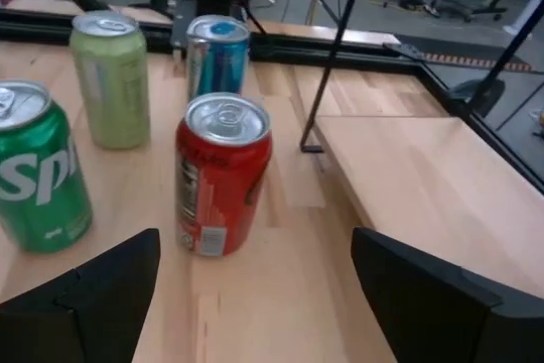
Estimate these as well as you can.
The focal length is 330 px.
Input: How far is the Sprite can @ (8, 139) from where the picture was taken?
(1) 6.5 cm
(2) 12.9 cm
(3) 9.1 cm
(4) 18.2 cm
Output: 4
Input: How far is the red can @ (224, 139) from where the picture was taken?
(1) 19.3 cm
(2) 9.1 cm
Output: 1
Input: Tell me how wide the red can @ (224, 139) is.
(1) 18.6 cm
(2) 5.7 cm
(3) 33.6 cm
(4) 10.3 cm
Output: 2
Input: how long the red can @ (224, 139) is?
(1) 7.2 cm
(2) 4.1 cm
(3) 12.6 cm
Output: 3
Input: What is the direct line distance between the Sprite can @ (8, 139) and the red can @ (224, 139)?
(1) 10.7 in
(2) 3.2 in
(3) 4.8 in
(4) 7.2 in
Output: 3
